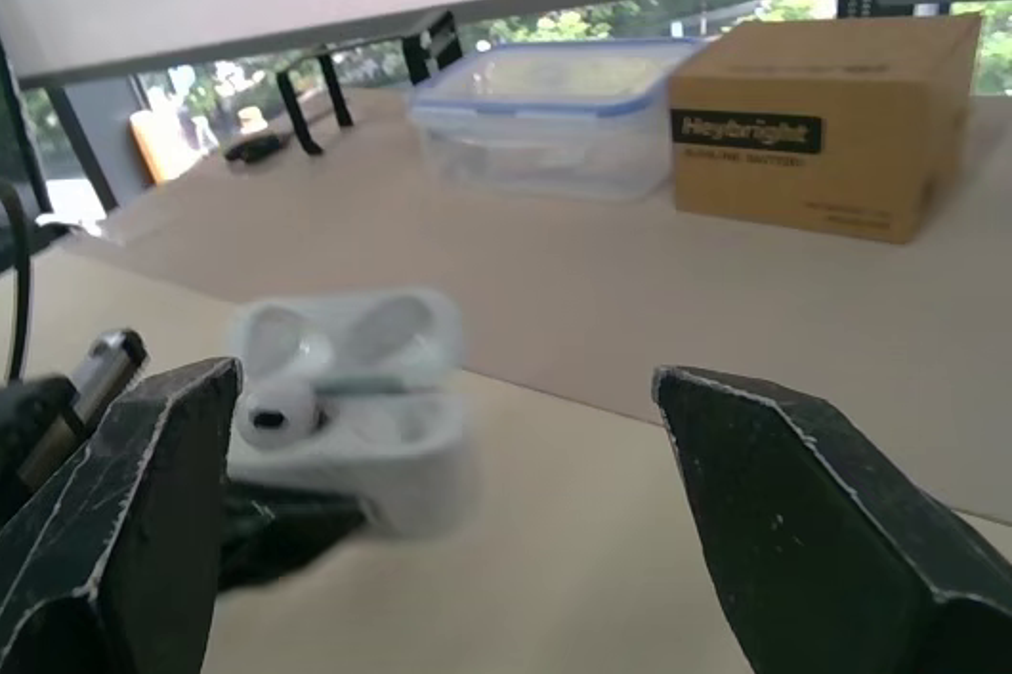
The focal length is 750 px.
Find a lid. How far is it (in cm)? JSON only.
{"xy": [398, 338], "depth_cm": 16.7}
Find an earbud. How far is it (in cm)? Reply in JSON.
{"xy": [275, 411], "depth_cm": 15.7}
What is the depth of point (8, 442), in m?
0.167
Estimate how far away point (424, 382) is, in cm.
16.3
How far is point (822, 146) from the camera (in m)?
0.373
